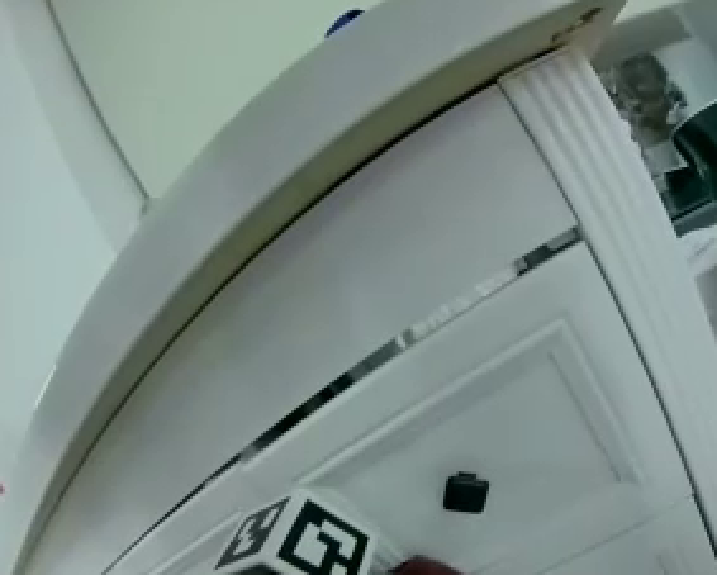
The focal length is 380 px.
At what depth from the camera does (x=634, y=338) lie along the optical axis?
0.180m

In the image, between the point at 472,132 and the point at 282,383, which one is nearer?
the point at 472,132

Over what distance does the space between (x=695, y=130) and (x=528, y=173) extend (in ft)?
0.877

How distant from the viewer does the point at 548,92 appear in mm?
181

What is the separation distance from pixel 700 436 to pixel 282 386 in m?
0.278

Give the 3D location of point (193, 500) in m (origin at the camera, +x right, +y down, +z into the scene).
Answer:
(-0.141, 0.155, 0.280)

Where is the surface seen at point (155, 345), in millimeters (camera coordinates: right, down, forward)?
(-130, 30, 249)

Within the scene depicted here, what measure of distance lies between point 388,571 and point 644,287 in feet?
0.896

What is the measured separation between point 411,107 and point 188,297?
0.150 metres

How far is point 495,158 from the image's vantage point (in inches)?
7.57

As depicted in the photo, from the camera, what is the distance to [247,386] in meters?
0.247

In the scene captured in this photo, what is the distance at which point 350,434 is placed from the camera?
232mm

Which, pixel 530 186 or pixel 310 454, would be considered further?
pixel 310 454

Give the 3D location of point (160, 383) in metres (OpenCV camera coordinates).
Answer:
(-0.140, 0.058, 0.267)

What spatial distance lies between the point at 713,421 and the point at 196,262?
31.8 cm

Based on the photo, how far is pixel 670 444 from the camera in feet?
0.580

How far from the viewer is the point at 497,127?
190mm

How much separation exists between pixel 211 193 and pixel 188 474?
20.6 cm

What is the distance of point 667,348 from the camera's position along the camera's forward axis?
174mm

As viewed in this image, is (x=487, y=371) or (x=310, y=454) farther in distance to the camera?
(x=310, y=454)

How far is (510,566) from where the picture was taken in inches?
8.64
